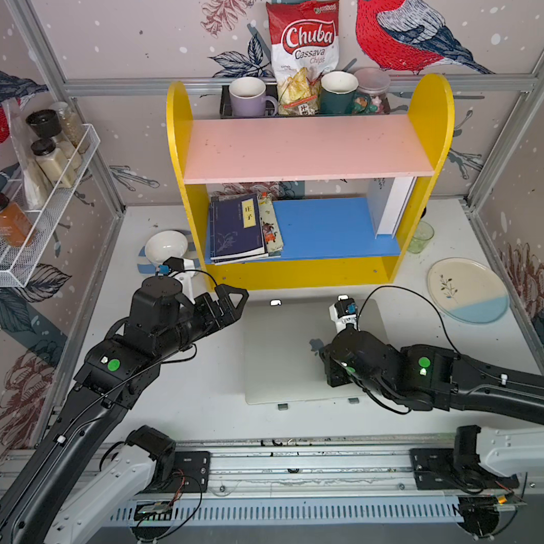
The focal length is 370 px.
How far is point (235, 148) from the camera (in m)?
0.774
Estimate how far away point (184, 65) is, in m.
0.926
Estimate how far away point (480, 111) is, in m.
1.044
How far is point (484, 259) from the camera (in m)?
1.097
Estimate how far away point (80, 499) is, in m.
0.522
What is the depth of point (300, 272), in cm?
102.6
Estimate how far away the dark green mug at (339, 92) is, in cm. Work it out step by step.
True size ≈ 10.7 cm
Endpoints: (339, 69), (339, 114)
Size in pixels = 114 − 69 = 45 px
Distance from the camera = focal length × true size ÷ size in pixels = 370 × 10.7 ÷ 45 = 88.0 cm
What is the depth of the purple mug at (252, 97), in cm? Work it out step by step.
True size ≈ 10.1 cm
Endpoints: (230, 97), (275, 97)
Size in pixels = 275 − 230 = 45 px
Distance from the camera = focal length × true size ÷ size in pixels = 370 × 10.1 ÷ 45 = 83.0 cm
